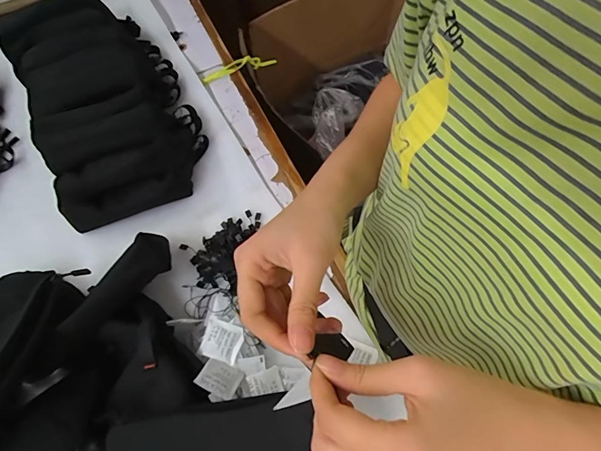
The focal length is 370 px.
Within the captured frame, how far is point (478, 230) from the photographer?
0.724 ft

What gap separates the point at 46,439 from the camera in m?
0.320

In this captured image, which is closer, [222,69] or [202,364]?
[202,364]

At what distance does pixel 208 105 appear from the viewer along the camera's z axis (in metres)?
0.602

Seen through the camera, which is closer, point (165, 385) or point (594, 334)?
point (594, 334)

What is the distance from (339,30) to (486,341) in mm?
1112

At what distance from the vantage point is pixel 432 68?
22.6 centimetres

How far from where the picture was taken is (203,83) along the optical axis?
2.040 feet

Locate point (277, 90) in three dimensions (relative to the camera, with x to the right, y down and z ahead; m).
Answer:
(-0.070, -0.408, 1.106)

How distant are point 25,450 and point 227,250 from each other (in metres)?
0.265

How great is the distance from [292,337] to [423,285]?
11.6 centimetres

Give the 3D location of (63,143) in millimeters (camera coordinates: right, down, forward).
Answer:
(-314, -109, 487)

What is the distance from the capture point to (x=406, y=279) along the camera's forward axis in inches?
11.99

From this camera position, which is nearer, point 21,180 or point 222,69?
point 21,180

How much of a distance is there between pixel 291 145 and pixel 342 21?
58.5 centimetres

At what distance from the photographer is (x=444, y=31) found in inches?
8.53

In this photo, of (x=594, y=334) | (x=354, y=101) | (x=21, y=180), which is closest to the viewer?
(x=594, y=334)

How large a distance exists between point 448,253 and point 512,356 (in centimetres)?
7.1

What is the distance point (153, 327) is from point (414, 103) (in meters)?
0.324

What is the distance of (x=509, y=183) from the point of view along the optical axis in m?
0.199

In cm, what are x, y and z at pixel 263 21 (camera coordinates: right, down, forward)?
(-9.8, -53.7, 96.8)

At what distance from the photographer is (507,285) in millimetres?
213

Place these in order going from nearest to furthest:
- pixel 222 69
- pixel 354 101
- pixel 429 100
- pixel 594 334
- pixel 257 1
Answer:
pixel 594 334
pixel 429 100
pixel 222 69
pixel 354 101
pixel 257 1
